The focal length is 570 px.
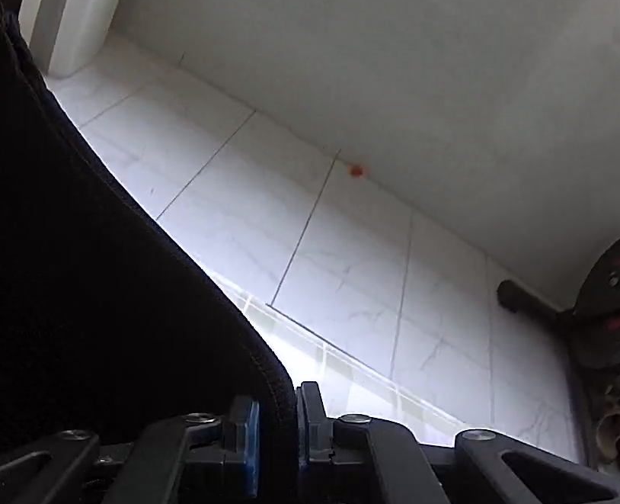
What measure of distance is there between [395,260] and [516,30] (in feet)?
2.55

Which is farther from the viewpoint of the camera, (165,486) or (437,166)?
(437,166)

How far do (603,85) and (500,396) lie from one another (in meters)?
0.98

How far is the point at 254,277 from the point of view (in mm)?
1284

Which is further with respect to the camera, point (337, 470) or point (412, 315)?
point (412, 315)

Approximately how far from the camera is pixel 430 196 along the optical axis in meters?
1.89

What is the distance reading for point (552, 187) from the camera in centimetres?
176.3

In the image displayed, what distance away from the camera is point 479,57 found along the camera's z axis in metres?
1.61

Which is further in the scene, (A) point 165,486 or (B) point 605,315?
(B) point 605,315

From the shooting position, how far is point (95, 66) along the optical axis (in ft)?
5.31

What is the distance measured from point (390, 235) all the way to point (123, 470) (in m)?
1.65

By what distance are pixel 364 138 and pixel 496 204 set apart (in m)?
0.49

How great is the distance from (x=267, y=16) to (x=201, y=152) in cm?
51.3

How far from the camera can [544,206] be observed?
180.6 cm

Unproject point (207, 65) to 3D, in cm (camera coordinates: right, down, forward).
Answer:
(-33.4, -62.1, 181.9)

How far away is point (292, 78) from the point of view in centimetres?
178.1

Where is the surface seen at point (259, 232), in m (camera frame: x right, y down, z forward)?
(-0.124, -0.047, 1.408)

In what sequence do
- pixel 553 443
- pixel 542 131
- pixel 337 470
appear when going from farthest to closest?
pixel 542 131 → pixel 553 443 → pixel 337 470

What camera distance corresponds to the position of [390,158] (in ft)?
6.08

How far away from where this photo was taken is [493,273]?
1862mm

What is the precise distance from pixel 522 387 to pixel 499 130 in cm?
78.6

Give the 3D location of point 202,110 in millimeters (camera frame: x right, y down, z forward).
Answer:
(-328, -438, 1725)

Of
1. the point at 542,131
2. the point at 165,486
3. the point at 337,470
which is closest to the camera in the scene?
the point at 165,486
